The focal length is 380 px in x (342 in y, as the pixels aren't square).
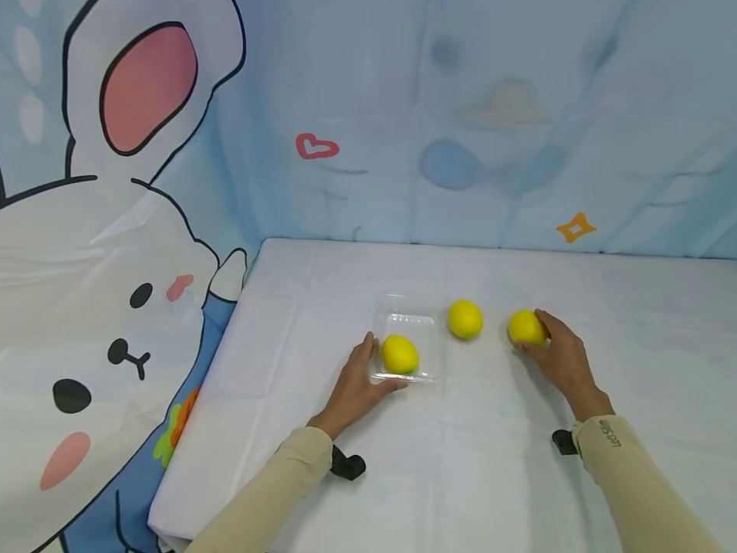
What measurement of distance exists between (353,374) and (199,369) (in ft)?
0.880

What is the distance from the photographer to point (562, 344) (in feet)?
1.818

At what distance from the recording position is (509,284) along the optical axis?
2.415 feet

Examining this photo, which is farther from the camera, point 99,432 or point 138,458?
point 138,458

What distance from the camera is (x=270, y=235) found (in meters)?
0.858

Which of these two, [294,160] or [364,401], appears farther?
[294,160]

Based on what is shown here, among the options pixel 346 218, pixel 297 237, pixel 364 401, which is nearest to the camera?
pixel 364 401

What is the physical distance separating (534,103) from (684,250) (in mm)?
505

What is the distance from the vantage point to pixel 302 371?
0.634m

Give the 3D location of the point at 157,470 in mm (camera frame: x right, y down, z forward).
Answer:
(-298, 304, 523)

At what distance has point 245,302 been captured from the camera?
73.7 centimetres

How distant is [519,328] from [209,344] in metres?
0.527

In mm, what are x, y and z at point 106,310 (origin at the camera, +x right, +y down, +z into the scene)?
(-299, 43, 420)

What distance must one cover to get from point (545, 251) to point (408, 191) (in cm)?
34.2

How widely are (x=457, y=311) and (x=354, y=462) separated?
317mm

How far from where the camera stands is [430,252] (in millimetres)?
825

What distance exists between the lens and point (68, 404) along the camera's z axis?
35.8 centimetres

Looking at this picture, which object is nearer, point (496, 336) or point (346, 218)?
point (496, 336)

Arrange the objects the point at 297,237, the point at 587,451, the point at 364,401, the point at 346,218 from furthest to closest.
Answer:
the point at 297,237
the point at 346,218
the point at 364,401
the point at 587,451

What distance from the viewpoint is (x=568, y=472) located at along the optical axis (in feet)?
1.738

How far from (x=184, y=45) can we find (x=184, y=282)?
35.0 cm

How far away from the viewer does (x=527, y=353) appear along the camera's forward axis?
0.610 meters

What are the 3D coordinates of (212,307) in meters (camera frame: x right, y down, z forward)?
(-0.277, 0.060, 0.661)
